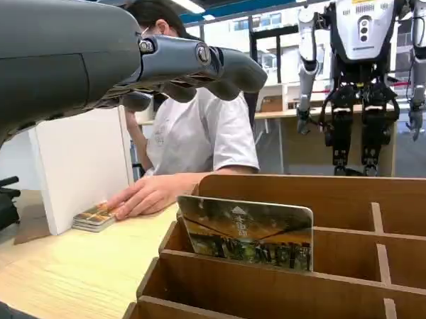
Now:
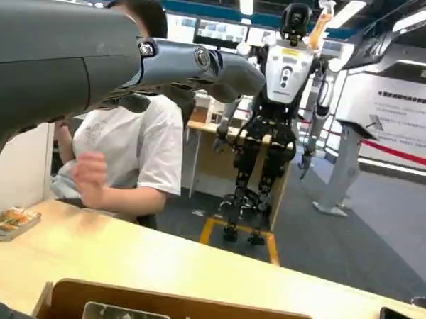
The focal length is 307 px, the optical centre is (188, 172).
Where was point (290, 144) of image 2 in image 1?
[390, 105]
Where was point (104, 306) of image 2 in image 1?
[200, 199]
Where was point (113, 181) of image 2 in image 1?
[198, 170]
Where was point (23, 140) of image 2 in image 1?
[99, 131]
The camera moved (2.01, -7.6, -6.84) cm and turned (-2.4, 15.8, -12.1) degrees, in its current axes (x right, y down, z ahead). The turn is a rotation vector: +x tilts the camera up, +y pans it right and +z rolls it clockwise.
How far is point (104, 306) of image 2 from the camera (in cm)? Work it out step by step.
In image 1: (200, 199)
Lens distortion: small
With the camera's turn undone = (200, 199) rotated by (2.4, -15.8, 12.1) degrees = (110, 180)
Shift in y = 180 - 306 = -126 px
Pixels from centre = 180 - 172 = 8 px
Depth = (focal length × move down - pixels from centre × move ahead) / shift = (307 × (-7.6) - 8 × (-6.84)) / (-126) = (-2333.2 - (-54.72)) / (-126) = -2278.48 / (-126) = 18.1 cm
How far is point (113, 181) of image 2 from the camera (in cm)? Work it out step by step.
In image 1: (198, 170)
Lens distortion: small
With the camera's turn undone = (198, 170) rotated by (2.4, -15.8, 12.1) degrees = (114, 150)
Shift in y = 150 - 181 = -31 px
Pixels from centre = 150 - 172 = -22 px
Depth = (focal length × move down - pixels from centre × move ahead) / shift = (307 × (-7.6) - (-22) × (-6.84)) / (-31) = (-2333.2 - 150.48) / (-31) = -2483.68 / (-31) = 80.1 cm
